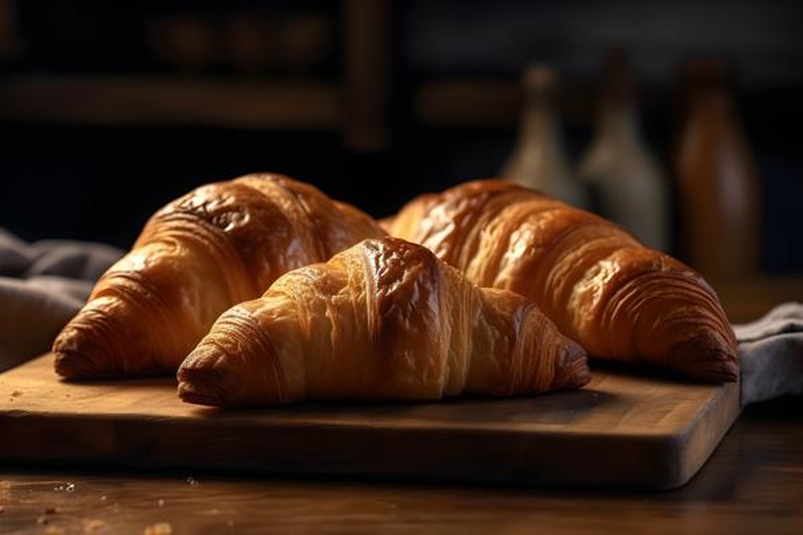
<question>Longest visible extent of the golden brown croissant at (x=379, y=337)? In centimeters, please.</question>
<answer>roughly 13.8 cm</answer>
